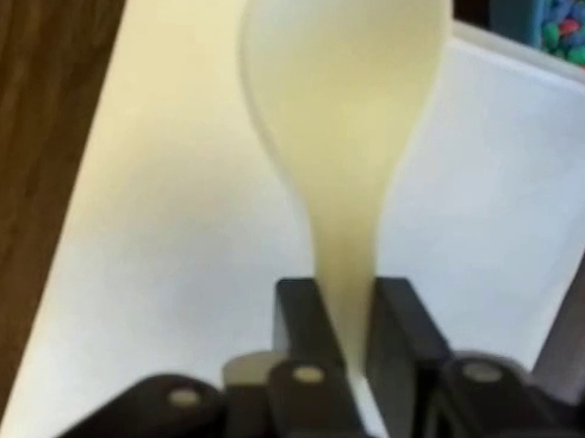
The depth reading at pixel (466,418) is 12.0 centimetres.
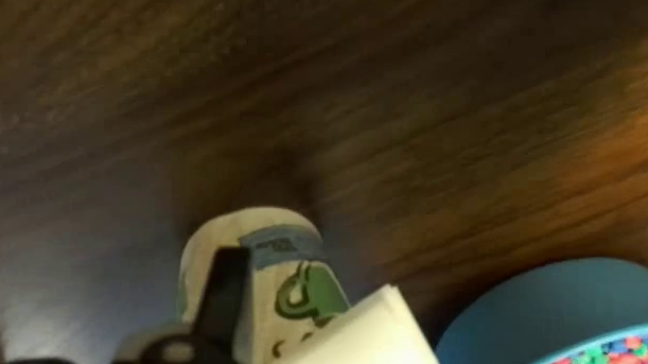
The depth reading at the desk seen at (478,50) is 27.3 centimetres.
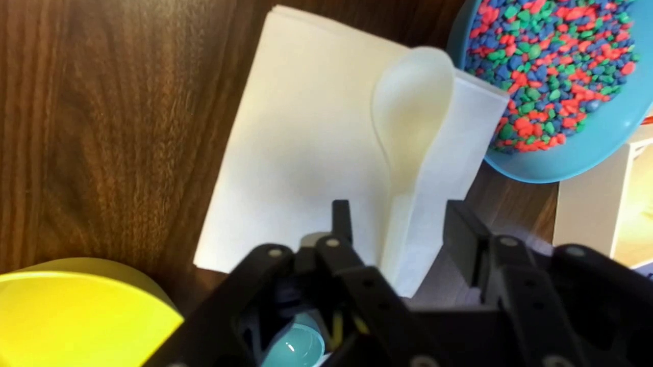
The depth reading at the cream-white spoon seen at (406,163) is 17.8 centimetres.
